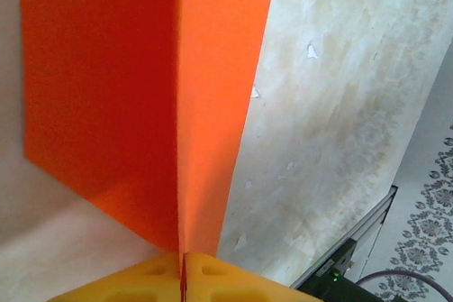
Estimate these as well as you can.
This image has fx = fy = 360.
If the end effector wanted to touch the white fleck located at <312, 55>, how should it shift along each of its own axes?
Right: 6.9 cm, up: 2.9 cm and forward: 12.3 cm.
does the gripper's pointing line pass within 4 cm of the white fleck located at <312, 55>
Nope.
